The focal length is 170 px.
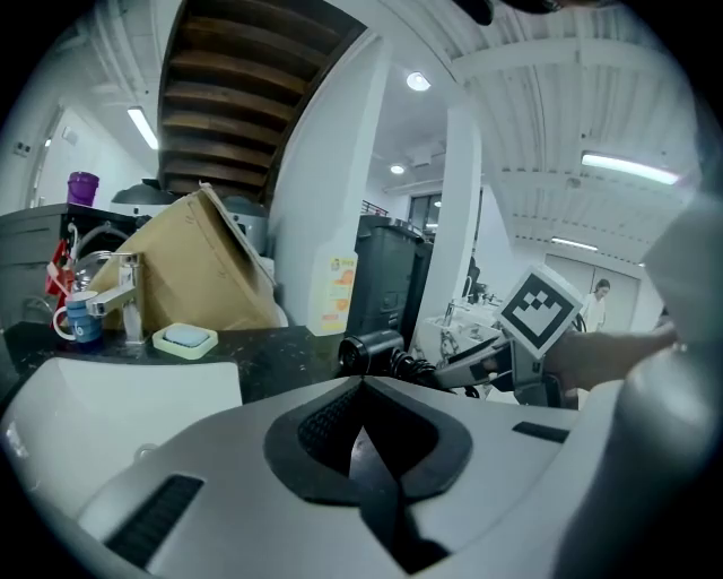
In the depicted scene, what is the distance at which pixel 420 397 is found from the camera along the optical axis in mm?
76

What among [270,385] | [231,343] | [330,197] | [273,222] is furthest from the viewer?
[273,222]

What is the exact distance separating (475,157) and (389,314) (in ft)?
4.475

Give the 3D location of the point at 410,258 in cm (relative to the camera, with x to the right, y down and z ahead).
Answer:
(35.3, -22.7, 115.8)

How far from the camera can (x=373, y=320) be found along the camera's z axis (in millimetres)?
1015

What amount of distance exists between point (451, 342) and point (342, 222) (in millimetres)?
760

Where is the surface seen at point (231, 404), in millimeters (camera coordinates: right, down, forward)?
(-168, 148, 166)

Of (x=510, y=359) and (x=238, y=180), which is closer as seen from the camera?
(x=510, y=359)

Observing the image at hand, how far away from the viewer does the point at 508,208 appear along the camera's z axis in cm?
261.5

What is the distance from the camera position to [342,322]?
1.434 feet

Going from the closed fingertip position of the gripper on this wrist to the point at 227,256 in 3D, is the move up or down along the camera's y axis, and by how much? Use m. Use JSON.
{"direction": "up", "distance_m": 0.123}

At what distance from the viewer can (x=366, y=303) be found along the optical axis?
3.203 ft

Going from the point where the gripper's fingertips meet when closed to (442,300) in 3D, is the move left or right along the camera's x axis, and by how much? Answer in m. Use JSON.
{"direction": "right", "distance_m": 0.590}

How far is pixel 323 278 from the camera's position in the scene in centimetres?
38.6

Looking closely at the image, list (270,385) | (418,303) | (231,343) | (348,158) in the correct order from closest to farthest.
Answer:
1. (270,385)
2. (231,343)
3. (348,158)
4. (418,303)

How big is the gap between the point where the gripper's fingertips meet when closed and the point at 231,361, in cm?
27.9

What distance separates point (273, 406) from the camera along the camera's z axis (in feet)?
0.217

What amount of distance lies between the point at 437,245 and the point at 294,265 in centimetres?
105.4

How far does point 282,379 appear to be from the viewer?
241 mm

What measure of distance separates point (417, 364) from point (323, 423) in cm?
22.0

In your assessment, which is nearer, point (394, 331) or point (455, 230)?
point (394, 331)

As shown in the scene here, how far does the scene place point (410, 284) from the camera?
1.393 meters

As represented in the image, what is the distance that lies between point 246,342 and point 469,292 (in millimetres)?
2001

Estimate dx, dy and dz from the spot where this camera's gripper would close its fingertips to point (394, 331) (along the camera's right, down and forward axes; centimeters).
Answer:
(6.0, 2.8, 21.9)

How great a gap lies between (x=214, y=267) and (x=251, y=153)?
73.79 inches

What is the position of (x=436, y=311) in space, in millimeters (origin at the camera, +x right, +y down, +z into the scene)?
(569, 155, 1206)

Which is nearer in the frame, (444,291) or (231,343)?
(231,343)
